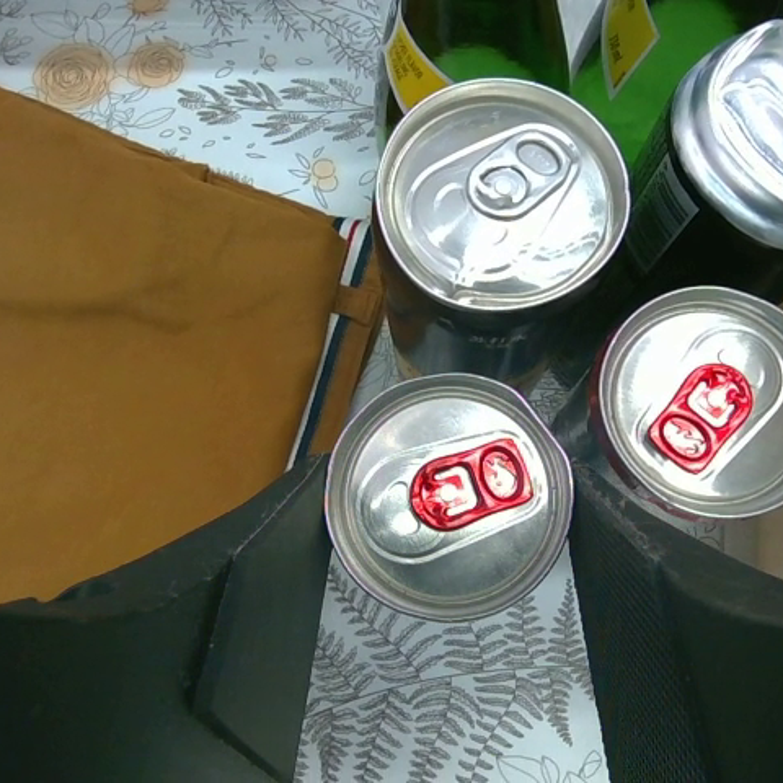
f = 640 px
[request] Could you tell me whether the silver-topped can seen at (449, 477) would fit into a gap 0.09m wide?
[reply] yes
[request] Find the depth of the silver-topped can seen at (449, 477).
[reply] about 12.4cm
